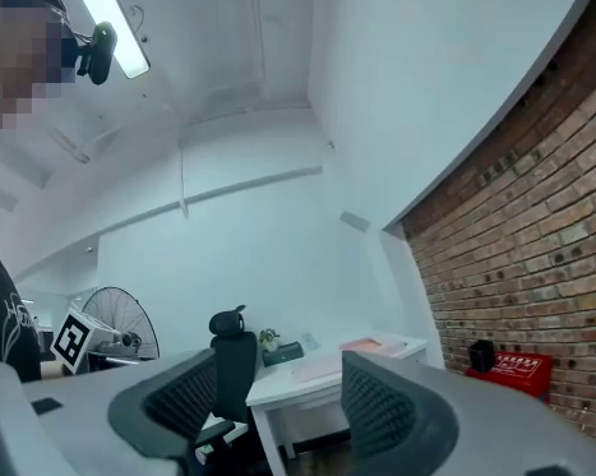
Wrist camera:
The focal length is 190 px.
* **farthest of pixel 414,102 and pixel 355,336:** pixel 355,336
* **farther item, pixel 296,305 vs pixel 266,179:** pixel 266,179
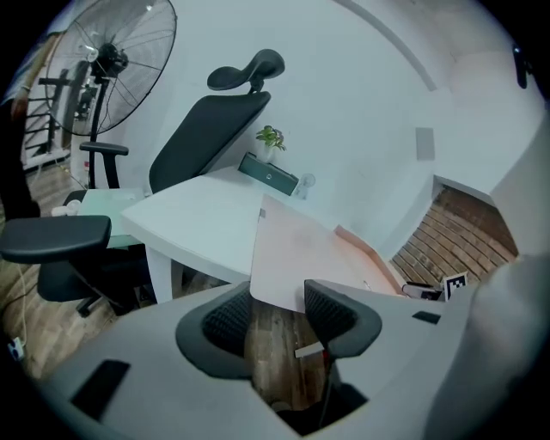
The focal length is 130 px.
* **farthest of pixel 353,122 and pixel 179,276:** pixel 353,122
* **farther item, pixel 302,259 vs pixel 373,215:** pixel 373,215
